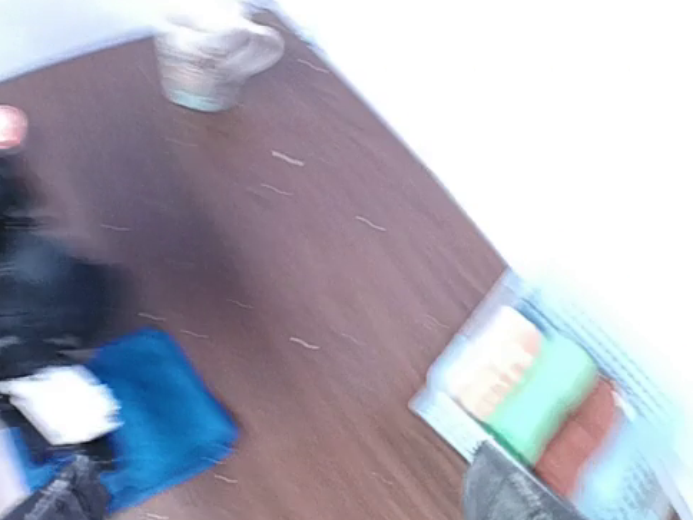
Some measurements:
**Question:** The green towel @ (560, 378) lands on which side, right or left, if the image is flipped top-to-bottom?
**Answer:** right

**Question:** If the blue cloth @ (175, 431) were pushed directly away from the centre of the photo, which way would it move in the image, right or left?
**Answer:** left

